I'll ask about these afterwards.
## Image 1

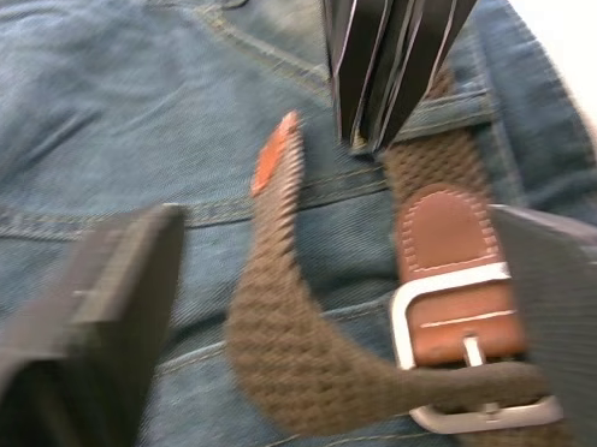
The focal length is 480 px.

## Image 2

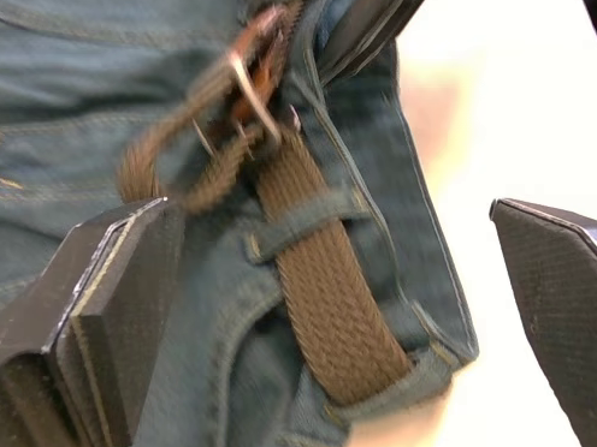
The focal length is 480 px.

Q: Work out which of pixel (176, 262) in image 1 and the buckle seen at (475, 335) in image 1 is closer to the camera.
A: Pixel (176, 262) in image 1
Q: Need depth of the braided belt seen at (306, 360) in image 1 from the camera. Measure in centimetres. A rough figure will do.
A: About 12 cm
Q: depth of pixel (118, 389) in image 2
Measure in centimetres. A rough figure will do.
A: About 7 cm
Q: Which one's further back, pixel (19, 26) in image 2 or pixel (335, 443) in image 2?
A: Pixel (19, 26) in image 2
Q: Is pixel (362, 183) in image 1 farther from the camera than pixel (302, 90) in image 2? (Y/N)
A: N
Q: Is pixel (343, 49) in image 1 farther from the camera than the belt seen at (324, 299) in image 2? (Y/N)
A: N
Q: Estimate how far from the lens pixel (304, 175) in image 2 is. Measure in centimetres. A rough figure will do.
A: About 20 cm
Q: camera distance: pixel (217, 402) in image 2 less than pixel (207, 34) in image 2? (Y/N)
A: Y
